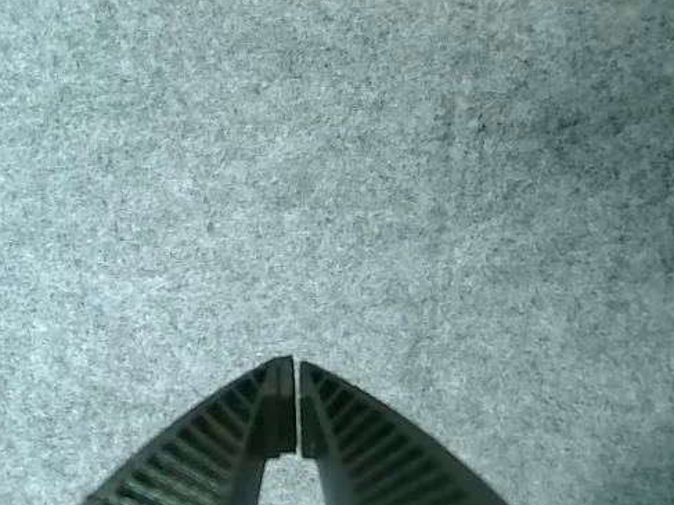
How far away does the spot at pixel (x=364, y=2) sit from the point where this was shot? It's roughly 24.8 cm from the lens.
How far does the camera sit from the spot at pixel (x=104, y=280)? Somewhere near 28.1 cm.
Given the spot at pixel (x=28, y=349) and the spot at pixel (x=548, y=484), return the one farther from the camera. Farther: the spot at pixel (x=28, y=349)
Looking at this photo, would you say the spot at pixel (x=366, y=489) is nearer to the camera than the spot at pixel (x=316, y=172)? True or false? true
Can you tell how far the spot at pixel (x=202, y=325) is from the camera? I'd say 27.2 cm.
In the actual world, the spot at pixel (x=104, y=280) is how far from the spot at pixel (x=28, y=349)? That's roughly 5.3 cm.
